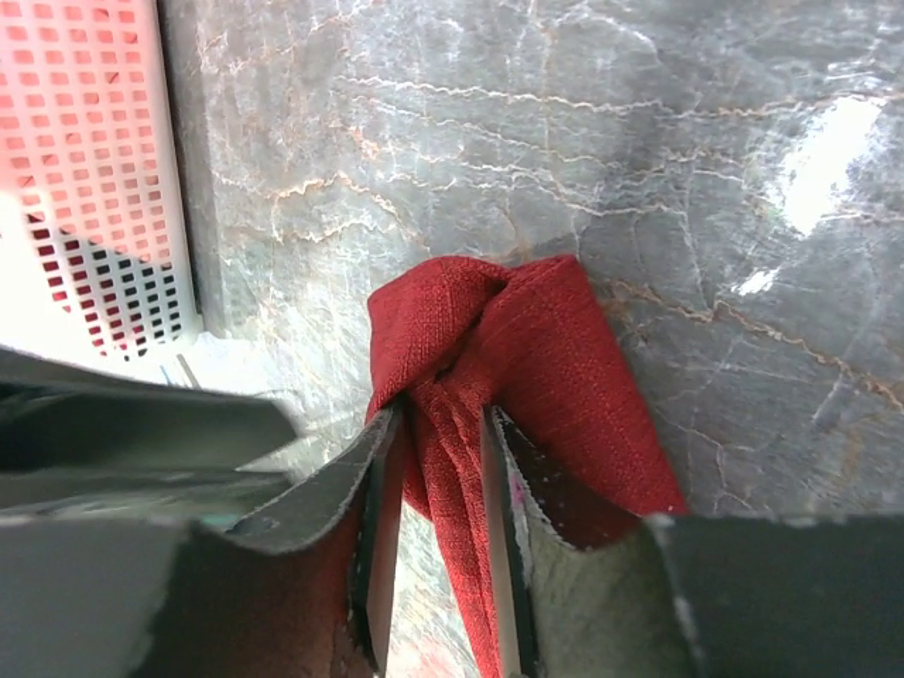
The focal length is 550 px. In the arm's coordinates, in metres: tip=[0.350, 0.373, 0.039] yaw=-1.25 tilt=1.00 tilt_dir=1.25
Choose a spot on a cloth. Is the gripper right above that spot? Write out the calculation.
Cloth: pixel (472, 332)
Where the gripper would land: (442, 417)
Error right in the image ≈ 0.013 m
Error up in the image ≈ 0.027 m
Image right, in the arm's axes = (cos(yaw), sin(yaw)) = (cos(-1.25), sin(-1.25)) = (0.315, -0.949)
Image up, in the arm's axes = (-sin(yaw), cos(yaw)) = (0.949, 0.315)
Move = error right × image right + error up × image up = 0.013 × (0.315, -0.949) + 0.027 × (0.949, 0.315) = (0.030, -0.004) m
New position = tip + move = (0.350, 0.373) + (0.030, -0.004) = (0.380, 0.369) m
Length of the move = √(0.030² + (-0.004)²) = 0.030 m
Lined up (within 0.02 m)? 0.030 ≥ 0.02, so no
